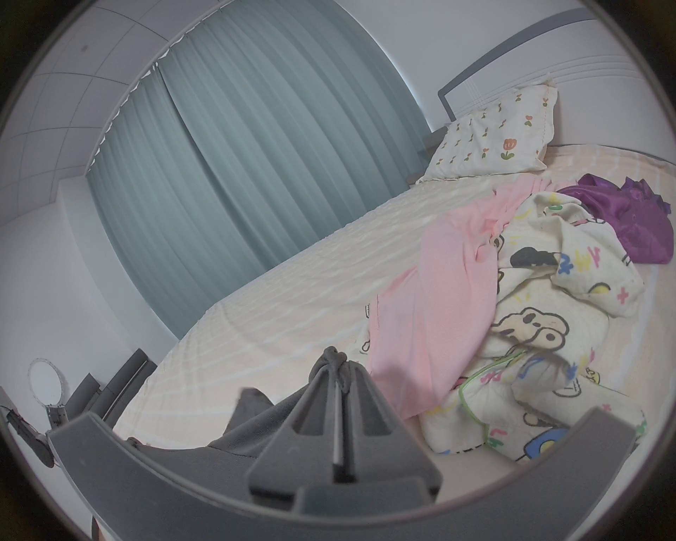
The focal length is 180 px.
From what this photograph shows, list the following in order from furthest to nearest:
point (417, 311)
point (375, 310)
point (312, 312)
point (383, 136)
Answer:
point (383, 136), point (312, 312), point (375, 310), point (417, 311)

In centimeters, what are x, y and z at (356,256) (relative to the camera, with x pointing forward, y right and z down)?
(49.1, 5.3, -3.9)

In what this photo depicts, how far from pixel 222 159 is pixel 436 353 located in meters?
1.609

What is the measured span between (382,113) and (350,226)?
94.0 cm

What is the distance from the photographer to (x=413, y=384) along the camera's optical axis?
0.342 ft

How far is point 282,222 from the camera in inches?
51.35

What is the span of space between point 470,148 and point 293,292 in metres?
0.840

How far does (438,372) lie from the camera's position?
0.298 ft

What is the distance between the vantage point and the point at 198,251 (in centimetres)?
135.9

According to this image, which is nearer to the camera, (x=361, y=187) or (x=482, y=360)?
(x=482, y=360)

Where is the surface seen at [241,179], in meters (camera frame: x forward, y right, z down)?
(1.160, -0.710, -0.673)

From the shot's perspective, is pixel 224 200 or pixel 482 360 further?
pixel 224 200

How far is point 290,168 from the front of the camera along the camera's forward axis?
116.1 cm

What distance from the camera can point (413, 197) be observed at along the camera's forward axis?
0.727 meters

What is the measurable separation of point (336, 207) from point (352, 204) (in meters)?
0.125

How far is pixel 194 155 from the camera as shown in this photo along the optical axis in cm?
104.1

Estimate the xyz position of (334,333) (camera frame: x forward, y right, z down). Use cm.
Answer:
(26.8, -0.5, 9.5)

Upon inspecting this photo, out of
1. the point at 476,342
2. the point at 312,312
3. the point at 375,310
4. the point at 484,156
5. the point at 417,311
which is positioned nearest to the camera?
the point at 476,342

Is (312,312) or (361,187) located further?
(361,187)

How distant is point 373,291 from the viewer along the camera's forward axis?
308 mm

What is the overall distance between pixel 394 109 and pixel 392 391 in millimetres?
1589

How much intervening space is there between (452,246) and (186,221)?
181.4cm

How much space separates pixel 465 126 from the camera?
1.965 feet
